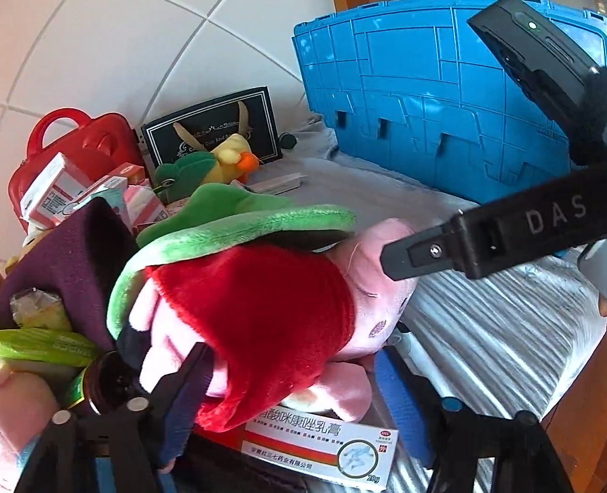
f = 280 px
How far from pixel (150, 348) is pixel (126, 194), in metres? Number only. 0.244
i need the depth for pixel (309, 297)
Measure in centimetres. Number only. 13.6
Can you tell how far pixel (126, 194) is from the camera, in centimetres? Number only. 28.9
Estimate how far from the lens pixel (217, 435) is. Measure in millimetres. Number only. 151
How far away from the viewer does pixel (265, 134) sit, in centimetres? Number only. 59.6
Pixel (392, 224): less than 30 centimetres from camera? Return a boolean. true
